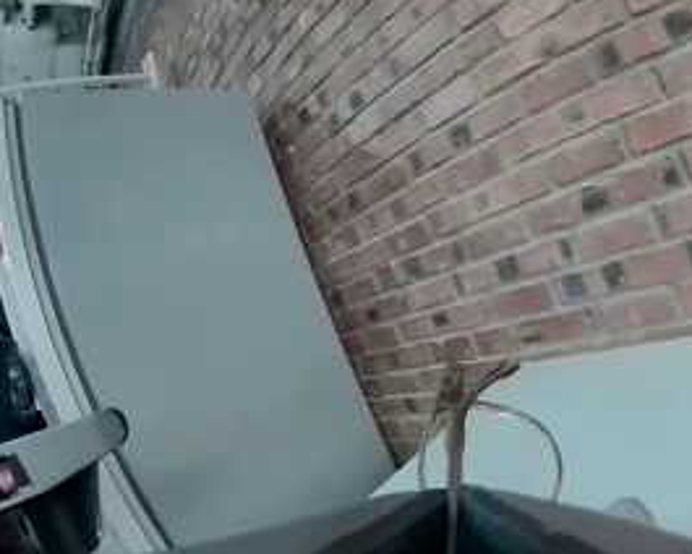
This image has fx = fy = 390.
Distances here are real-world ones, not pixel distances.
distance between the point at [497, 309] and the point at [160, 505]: 64.4 centimeters
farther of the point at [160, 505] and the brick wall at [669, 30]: the point at [160, 505]
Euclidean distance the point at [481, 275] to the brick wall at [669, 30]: 46.4 centimeters
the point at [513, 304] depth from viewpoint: 60.8 centimeters
